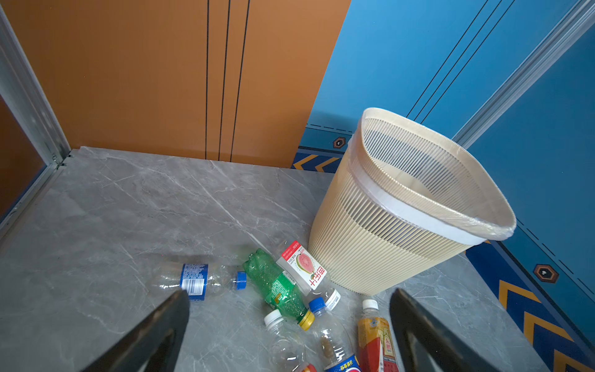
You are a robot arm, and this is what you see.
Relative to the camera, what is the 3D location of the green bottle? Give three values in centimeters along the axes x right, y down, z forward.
(-1.9, 18.2, 37.8)

